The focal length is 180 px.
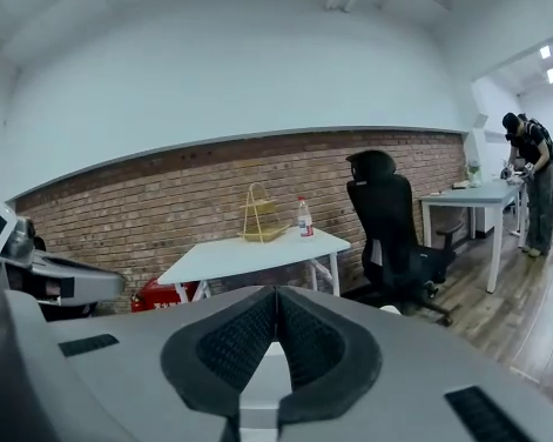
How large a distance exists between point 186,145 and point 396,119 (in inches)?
65.83

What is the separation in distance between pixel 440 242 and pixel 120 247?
297.8 centimetres

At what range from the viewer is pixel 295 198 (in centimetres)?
126.2

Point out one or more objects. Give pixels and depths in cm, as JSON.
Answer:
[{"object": "desk", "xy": [250, 252], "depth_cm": 85.6}]

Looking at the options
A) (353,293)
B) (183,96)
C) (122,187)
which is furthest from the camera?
(353,293)

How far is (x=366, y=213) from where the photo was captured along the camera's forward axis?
1.00 m

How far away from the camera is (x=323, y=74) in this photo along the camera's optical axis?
3.496 ft

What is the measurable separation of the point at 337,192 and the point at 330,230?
300 millimetres

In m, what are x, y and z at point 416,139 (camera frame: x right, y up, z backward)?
(1.391, 0.773, -1.380)

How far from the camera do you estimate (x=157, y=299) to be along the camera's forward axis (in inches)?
39.54

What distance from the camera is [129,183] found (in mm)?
1070

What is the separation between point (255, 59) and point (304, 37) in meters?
0.51

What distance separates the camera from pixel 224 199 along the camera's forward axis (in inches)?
46.85

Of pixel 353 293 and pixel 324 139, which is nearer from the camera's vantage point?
pixel 324 139

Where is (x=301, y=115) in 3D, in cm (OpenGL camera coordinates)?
(16.9, 71.1, -107.8)

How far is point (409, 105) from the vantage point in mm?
1211

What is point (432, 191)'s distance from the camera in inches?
58.26

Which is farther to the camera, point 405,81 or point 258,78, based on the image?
point 405,81
